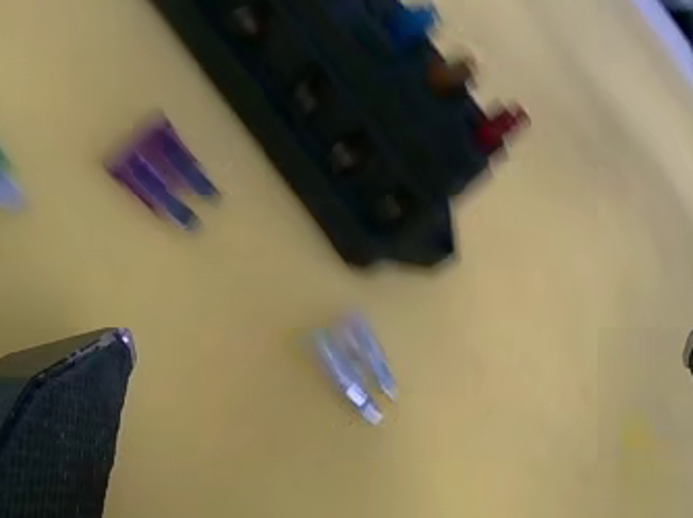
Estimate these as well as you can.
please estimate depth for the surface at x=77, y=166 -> 5.5 inches, roughly.
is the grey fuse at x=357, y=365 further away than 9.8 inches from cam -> no
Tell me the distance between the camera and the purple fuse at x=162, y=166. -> The depth is 6.0 inches.
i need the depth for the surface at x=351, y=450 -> I'd estimate 5.9 inches.
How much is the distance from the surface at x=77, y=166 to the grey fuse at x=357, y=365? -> Roughly 2.6 inches in a straight line.
